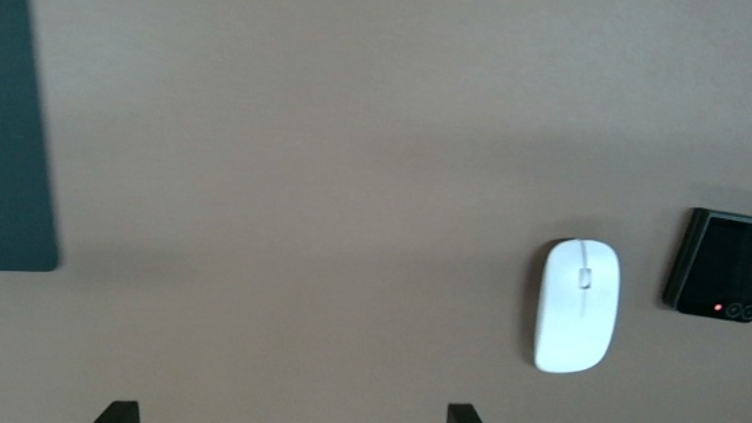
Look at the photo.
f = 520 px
From the viewpoint of this photo, the mouse is 0.395 m away.
The mouse measures 0.060 m across.
